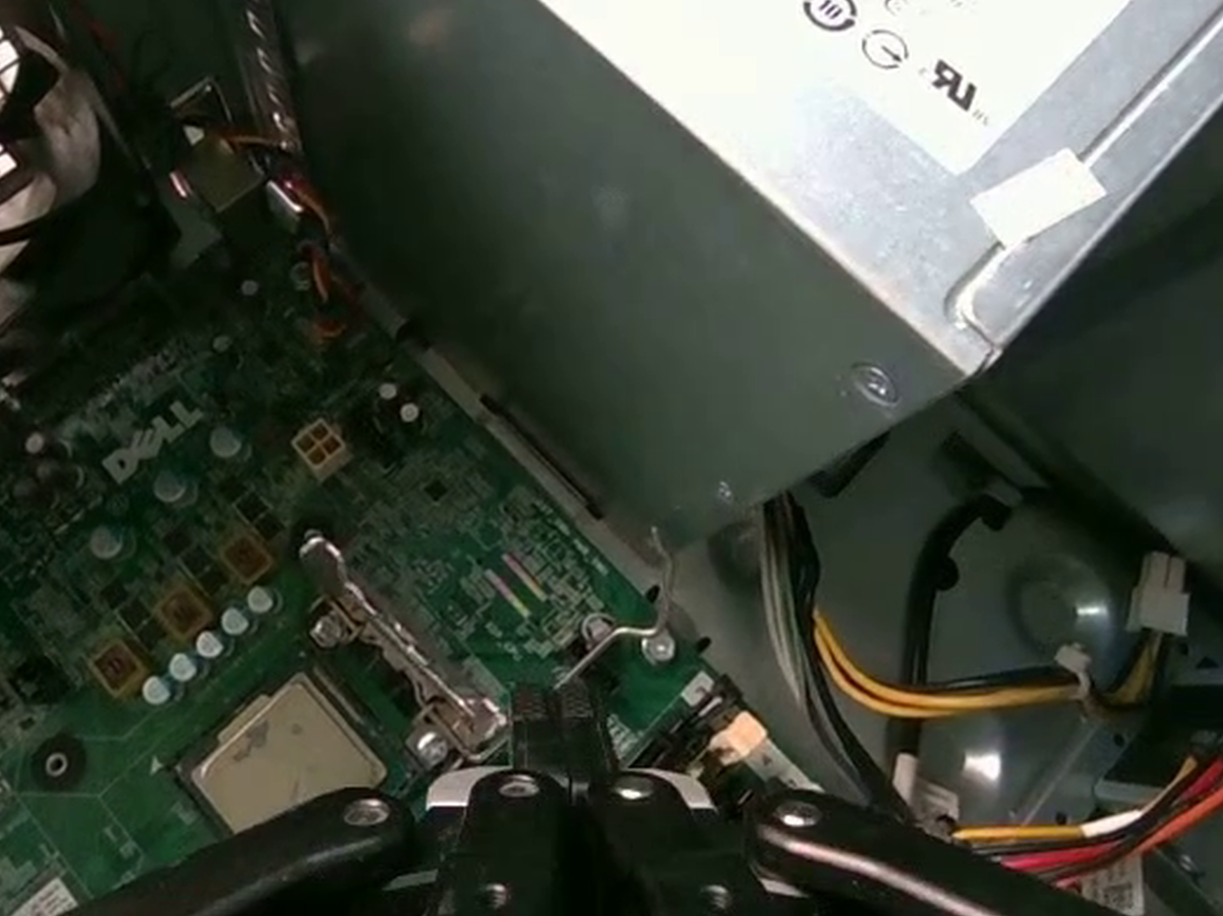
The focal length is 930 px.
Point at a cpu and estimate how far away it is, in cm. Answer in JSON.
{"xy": [287, 760], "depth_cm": 20.5}
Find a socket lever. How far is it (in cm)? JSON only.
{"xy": [612, 640], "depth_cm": 21.9}
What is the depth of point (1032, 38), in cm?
11.3
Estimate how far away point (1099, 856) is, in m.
0.174
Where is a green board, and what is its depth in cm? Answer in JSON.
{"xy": [451, 500], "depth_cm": 23.3}
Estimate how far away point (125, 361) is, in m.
0.239
